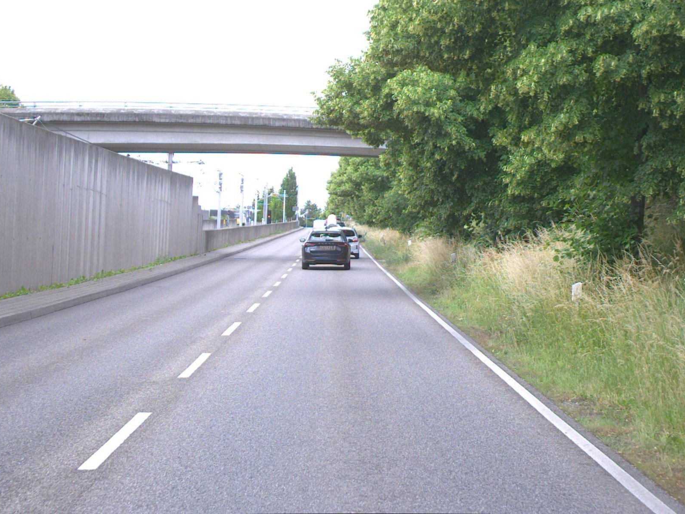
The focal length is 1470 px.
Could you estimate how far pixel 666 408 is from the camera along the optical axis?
12.4 meters

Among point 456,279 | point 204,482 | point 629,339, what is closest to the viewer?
point 204,482

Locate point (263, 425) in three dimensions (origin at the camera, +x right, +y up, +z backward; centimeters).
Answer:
(-63, -134, -1169)

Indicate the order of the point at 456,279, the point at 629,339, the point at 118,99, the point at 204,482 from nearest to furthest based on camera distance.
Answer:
the point at 204,482 → the point at 629,339 → the point at 456,279 → the point at 118,99

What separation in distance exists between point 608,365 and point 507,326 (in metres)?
7.97

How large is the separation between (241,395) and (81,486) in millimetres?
5044

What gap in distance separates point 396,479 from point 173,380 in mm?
6224

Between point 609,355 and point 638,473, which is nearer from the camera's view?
point 638,473

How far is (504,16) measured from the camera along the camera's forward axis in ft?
67.4

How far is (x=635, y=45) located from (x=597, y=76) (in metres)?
0.82

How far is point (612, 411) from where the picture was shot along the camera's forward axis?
12.8 metres

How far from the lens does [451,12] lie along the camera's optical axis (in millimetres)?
20654

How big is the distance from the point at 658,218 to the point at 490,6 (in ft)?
12.9

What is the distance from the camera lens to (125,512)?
26.4 ft

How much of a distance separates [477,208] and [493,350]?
1831cm

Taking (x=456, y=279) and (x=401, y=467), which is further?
(x=456, y=279)

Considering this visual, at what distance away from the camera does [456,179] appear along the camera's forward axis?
112ft

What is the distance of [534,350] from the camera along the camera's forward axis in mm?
18800

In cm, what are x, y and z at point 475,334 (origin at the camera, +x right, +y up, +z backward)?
(203, -117, -2232)

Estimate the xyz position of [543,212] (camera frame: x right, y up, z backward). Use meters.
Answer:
(4.42, 0.97, -32.25)

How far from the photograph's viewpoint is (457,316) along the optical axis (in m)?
26.3

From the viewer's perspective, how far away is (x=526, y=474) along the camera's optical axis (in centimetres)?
946

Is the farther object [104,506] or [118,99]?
[118,99]
